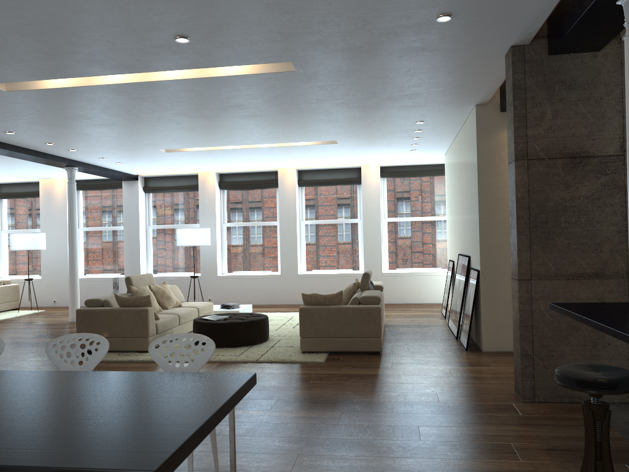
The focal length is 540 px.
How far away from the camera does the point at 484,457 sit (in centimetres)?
344

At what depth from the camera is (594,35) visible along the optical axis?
4.12m

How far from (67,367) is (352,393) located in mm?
2497

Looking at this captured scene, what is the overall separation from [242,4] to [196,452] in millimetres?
3021

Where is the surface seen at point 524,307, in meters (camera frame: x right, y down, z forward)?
(1.76, 0.60, 4.56)

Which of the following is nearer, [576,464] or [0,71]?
[576,464]

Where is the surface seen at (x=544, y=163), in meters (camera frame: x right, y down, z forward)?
(1.92, -0.61, 4.55)

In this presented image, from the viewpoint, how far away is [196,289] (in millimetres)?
12320

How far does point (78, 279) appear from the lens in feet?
33.6

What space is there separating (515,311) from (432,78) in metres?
2.42

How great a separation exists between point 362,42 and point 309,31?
19.8 inches

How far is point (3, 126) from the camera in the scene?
281 inches

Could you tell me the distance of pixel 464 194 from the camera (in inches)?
311

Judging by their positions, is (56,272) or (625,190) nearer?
(625,190)

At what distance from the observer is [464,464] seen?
3348 millimetres

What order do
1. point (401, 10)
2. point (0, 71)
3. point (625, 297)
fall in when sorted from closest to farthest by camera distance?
point (401, 10)
point (625, 297)
point (0, 71)

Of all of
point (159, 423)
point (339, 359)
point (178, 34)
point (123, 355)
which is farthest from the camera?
point (123, 355)

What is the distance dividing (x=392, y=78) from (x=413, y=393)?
3.04 m

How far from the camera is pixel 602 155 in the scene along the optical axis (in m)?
4.48

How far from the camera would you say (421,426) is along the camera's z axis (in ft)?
13.2

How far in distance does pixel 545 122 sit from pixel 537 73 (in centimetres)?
42

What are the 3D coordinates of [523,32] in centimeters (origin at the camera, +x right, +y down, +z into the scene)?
(165, -161, 431)

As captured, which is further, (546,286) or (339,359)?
(339,359)
